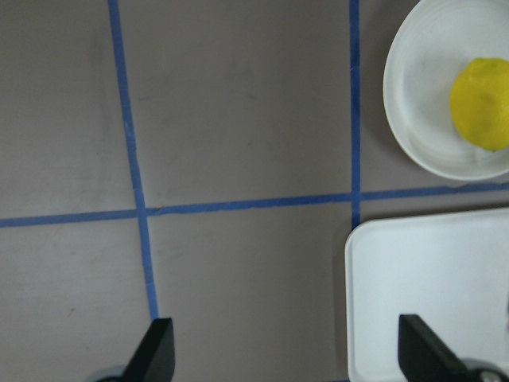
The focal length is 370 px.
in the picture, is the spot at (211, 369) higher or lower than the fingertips lower
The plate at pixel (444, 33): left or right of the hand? right
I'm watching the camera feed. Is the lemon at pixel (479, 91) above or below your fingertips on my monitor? above
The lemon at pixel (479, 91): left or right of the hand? right
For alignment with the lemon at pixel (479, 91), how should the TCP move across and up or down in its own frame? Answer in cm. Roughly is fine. right: 19, up: 13
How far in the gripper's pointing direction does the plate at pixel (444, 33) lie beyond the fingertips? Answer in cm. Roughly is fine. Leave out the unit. 24
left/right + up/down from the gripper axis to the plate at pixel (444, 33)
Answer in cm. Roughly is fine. right: 18, up: 19
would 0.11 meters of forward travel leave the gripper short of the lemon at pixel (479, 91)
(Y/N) Y
